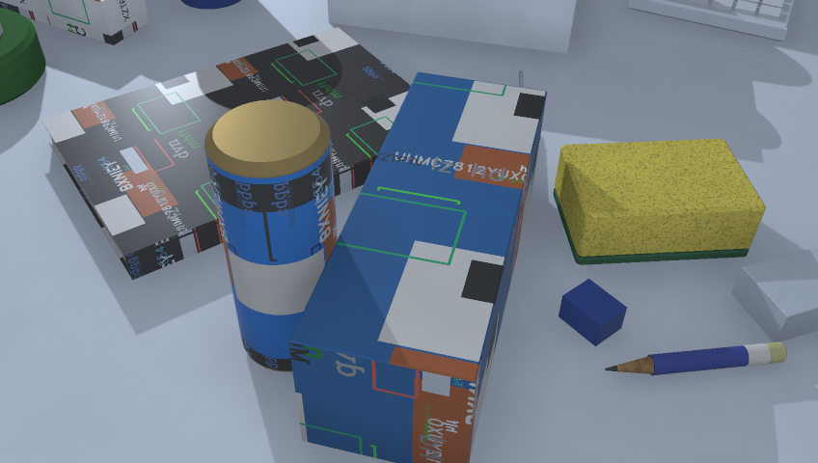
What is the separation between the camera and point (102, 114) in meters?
0.551

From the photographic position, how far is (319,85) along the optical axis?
581 millimetres

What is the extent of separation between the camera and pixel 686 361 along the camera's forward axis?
0.412 m

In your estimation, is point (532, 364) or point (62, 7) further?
point (62, 7)

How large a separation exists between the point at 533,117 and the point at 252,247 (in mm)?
187

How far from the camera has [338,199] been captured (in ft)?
1.697

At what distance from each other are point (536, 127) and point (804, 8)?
408mm

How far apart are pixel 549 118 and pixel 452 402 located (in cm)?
30.5

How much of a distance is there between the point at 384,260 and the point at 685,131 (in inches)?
11.91

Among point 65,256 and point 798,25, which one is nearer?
point 65,256

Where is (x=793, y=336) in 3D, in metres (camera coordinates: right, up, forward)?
(0.205, -0.056, 0.435)

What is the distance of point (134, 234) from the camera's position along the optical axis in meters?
0.463

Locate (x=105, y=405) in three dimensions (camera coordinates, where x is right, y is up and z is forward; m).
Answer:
(-0.149, -0.085, 0.400)

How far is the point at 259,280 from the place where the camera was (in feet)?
1.205

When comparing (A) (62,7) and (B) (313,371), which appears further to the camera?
(A) (62,7)

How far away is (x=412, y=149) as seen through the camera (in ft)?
1.426

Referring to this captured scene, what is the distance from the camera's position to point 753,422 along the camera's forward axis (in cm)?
39.7
